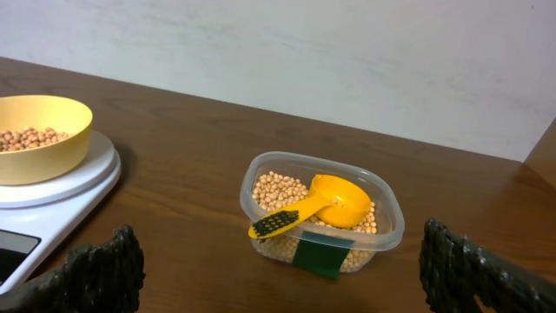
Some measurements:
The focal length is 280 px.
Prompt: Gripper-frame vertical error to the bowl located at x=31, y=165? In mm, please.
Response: The up/down offset of the bowl located at x=31, y=165 from the tool axis, in the gripper's frame, is 40 mm down.

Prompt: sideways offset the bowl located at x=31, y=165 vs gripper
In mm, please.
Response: I'd say 216 mm to the left.

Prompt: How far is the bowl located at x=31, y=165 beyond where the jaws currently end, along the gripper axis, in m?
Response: About 0.147 m, forward only.

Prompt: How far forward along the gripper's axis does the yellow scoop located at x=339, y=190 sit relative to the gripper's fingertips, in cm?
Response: Looks like 19.4 cm.

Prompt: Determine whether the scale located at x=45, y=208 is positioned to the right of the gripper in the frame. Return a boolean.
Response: false

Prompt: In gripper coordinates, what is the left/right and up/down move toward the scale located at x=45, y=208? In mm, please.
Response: Shift 218 mm to the left and 84 mm down.

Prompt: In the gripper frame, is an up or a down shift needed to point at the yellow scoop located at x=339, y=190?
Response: Shift down.

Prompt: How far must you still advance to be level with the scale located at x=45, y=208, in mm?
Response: The scale located at x=45, y=208: 146 mm.

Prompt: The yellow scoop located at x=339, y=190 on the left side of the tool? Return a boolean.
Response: false

